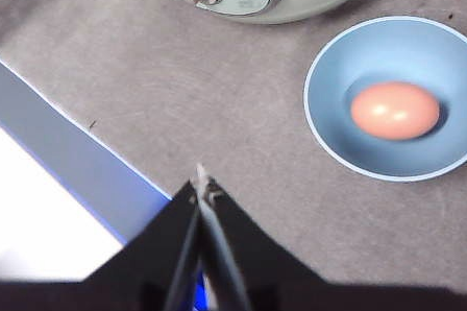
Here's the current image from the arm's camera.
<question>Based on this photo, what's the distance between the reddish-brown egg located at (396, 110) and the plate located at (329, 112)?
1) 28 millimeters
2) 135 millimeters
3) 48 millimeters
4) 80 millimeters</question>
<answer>3</answer>
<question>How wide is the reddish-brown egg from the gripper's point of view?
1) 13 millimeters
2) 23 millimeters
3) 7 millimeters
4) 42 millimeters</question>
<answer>4</answer>
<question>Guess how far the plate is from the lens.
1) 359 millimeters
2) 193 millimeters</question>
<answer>1</answer>
